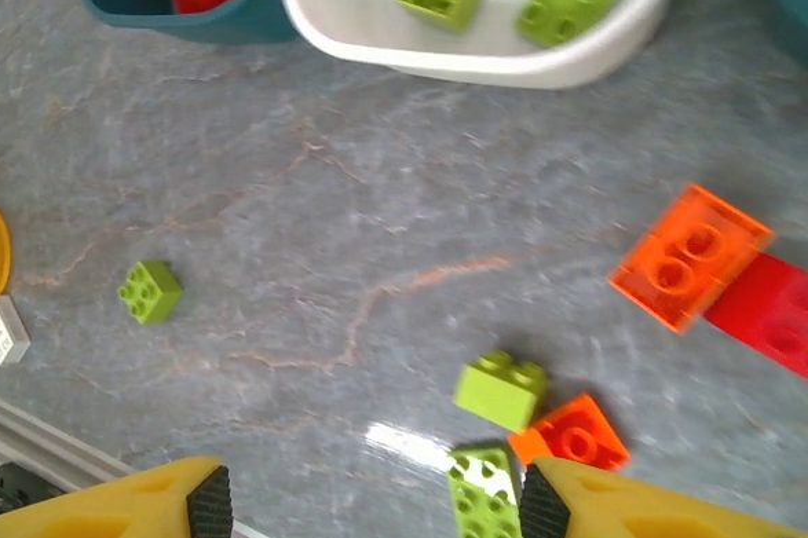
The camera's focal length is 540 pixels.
To place the orange sloped lego near column 705, row 241 at the small green brick near column 152, row 291, the robot would have to move it horizontally to the left in the image.
Pushing the orange sloped lego near column 705, row 241 to the small green brick near column 152, row 291 moves it, in depth from the camera, farther
